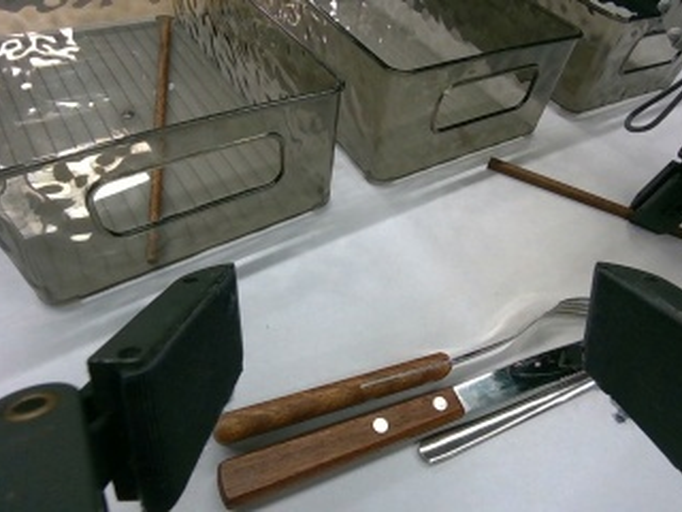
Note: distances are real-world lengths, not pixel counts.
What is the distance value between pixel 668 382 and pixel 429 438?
0.129 meters

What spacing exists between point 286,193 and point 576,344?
0.540 ft

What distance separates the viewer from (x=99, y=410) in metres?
0.068

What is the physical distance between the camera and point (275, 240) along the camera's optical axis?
0.827 ft

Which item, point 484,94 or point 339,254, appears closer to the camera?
point 339,254

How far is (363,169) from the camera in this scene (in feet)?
0.947

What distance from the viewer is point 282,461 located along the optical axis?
0.171 m

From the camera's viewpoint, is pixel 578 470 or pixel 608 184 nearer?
pixel 578 470

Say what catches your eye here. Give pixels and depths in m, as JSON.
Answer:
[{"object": "fork", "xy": [333, 397], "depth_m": 0.184}, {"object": "knife", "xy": [352, 438], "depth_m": 0.178}, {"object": "chopstick", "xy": [567, 193], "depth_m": 0.295}]

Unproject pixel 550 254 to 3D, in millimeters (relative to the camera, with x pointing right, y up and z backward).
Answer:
(123, 1, -261)

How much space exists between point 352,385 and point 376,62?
0.158 metres

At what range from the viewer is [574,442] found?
0.626ft

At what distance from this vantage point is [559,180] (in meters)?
0.308

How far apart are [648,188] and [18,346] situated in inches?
13.56

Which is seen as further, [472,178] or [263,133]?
[472,178]

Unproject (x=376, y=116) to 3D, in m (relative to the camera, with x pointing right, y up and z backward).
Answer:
(0.020, 0.077, -0.253)

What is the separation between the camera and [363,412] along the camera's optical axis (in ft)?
0.630

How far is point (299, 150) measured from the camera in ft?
0.741
